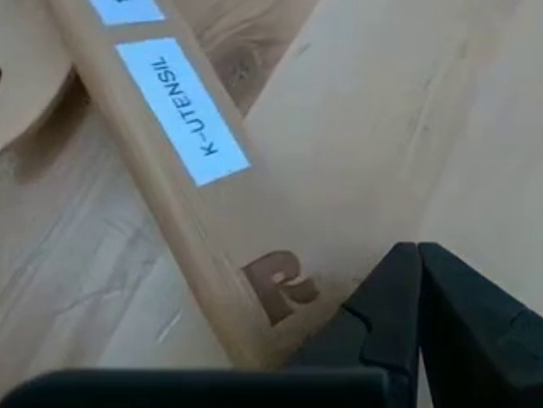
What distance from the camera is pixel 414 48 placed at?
11.9 cm

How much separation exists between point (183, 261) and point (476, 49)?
0.083 m

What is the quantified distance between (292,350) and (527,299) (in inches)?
2.11

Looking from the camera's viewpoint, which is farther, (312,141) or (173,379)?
(312,141)

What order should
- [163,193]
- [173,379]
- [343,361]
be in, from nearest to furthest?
[173,379] → [343,361] → [163,193]

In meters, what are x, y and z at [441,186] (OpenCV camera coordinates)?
(0.037, -0.004, 0.112)

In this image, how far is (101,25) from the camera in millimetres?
106

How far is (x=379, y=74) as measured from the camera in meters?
0.117

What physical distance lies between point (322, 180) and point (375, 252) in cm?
1.9

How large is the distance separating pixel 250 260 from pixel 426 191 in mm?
42

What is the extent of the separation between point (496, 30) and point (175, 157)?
0.271ft

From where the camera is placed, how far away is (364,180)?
112 mm

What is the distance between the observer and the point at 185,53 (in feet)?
0.357

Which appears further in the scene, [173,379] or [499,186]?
[499,186]

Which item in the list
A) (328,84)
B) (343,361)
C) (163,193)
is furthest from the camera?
(328,84)

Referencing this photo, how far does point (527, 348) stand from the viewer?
2.34 inches

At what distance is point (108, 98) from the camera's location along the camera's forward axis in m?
0.099

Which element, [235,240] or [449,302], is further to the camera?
[235,240]

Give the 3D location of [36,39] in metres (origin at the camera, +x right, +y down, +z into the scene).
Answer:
(-0.045, -0.032, 0.110)

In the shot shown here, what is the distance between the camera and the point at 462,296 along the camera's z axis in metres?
0.076

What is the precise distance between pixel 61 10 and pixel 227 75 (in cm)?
3.3

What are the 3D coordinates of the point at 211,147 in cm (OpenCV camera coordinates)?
(-1.1, -1.0, 10.1)

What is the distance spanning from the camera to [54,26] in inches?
4.36
